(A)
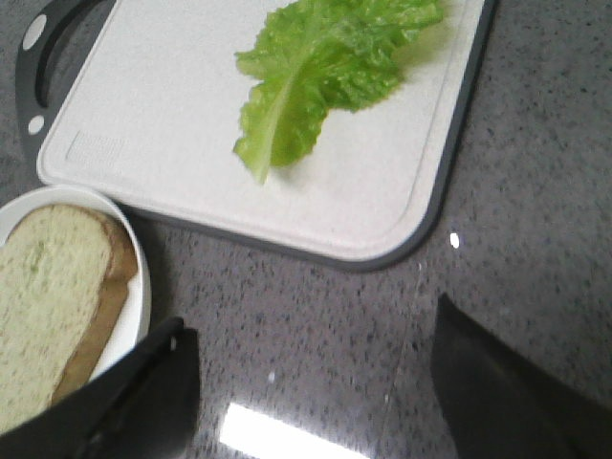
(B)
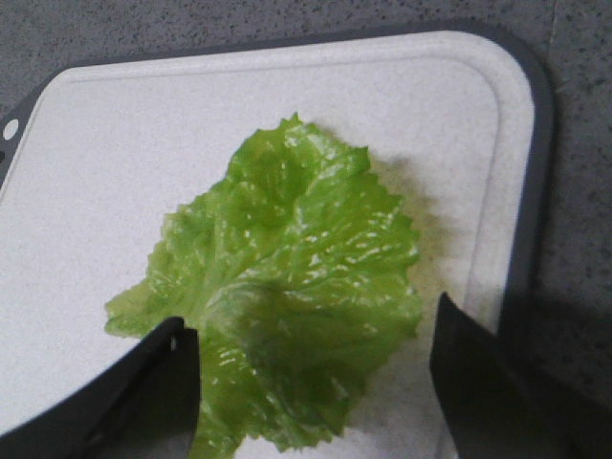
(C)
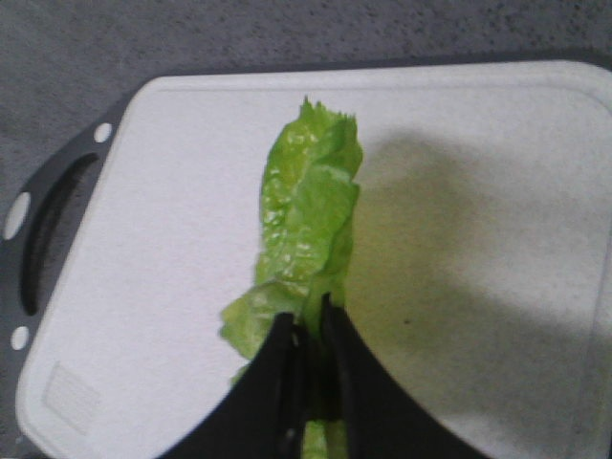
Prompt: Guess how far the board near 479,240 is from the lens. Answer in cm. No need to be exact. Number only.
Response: 17

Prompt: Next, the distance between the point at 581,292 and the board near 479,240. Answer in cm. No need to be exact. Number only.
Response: 3

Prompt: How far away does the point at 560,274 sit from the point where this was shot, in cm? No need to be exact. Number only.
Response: 15

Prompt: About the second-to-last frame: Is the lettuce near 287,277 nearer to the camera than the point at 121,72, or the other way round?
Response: lettuce near 287,277

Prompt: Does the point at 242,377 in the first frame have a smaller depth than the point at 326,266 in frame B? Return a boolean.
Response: false

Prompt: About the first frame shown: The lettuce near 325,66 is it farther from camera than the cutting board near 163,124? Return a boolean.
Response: false

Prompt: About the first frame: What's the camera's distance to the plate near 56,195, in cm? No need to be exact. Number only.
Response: 32

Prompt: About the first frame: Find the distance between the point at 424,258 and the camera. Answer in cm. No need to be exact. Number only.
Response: 24

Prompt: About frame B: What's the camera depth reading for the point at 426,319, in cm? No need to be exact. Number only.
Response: 14

